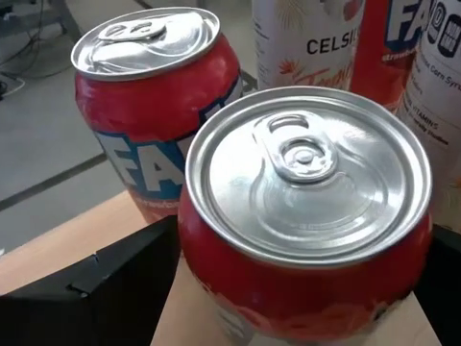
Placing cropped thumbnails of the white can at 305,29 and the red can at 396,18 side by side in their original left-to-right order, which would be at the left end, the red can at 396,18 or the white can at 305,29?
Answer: the white can
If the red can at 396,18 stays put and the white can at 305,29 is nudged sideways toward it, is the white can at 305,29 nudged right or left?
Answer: right
